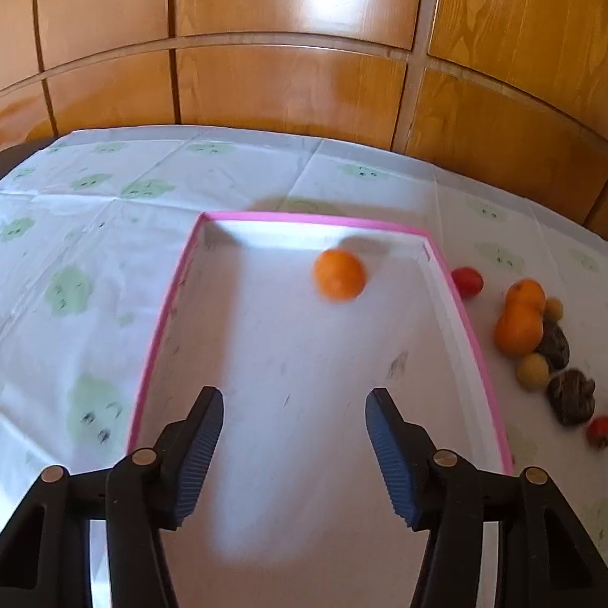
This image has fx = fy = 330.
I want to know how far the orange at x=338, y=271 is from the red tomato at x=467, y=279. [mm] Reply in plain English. Taking depth into account, the orange at x=338, y=271 and the red tomato at x=467, y=279 are 112mm apart.
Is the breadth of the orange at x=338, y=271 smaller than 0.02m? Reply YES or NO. NO
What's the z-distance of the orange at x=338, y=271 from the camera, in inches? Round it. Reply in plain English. The estimated depth of the orange at x=338, y=271 from the camera is 9in.
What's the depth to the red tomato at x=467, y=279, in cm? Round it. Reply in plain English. In this image, the depth of the red tomato at x=467, y=279 is roughly 23cm.
